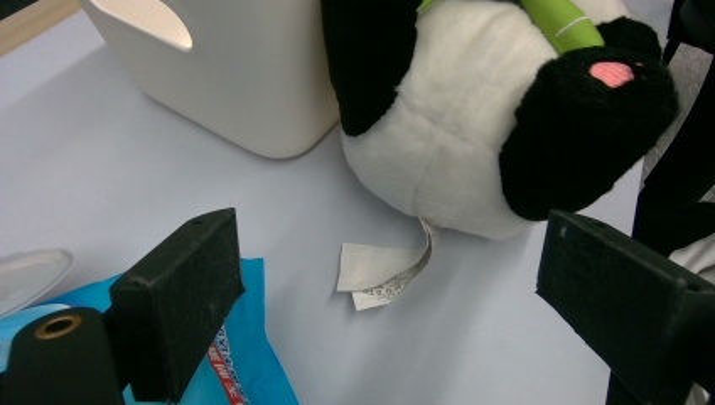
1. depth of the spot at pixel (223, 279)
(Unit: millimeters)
88 millimetres
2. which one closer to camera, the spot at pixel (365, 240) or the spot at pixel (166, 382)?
The spot at pixel (166, 382)
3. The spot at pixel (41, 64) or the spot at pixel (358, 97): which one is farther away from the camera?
The spot at pixel (41, 64)
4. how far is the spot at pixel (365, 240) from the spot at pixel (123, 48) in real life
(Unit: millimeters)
194 millimetres
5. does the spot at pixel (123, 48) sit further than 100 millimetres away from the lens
Yes
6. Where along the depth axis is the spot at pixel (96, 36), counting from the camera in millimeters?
328 millimetres
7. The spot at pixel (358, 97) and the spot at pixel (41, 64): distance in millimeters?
308 millimetres
